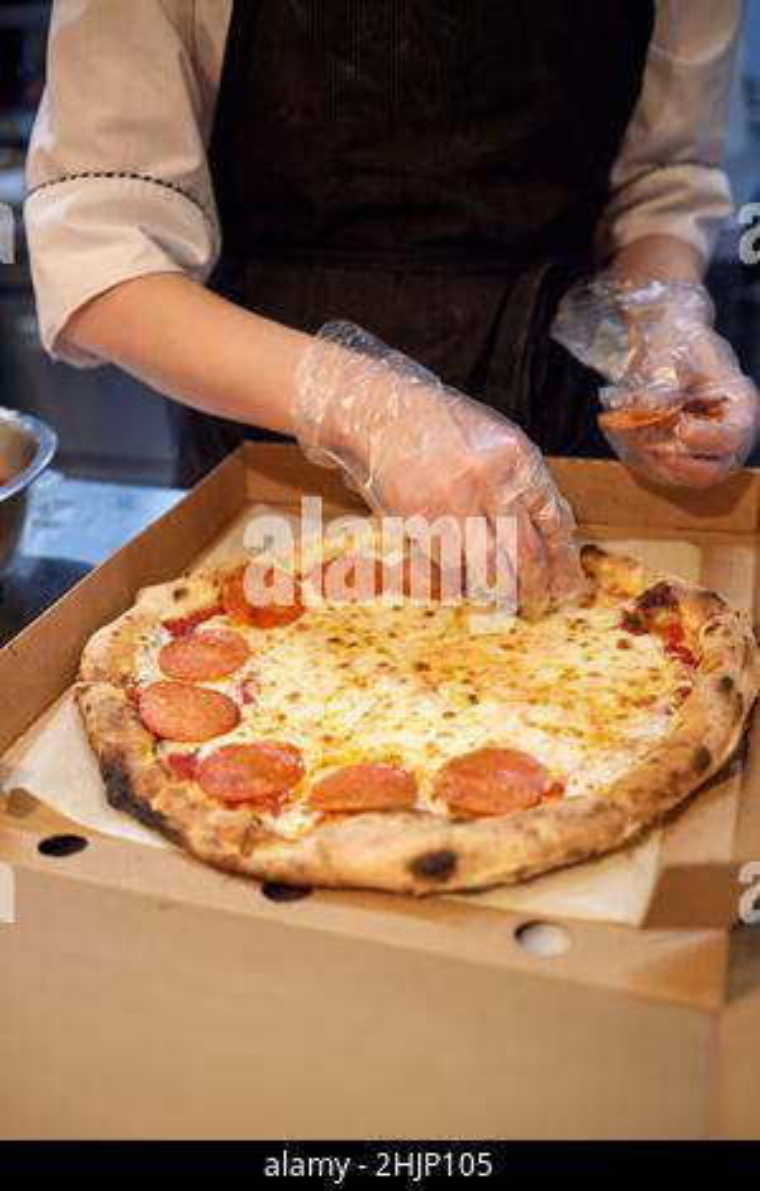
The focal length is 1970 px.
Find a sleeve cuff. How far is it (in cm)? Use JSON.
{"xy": [110, 244], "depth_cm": 129.7}
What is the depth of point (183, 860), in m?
1.096
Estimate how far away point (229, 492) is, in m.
1.486
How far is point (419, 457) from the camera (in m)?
1.231
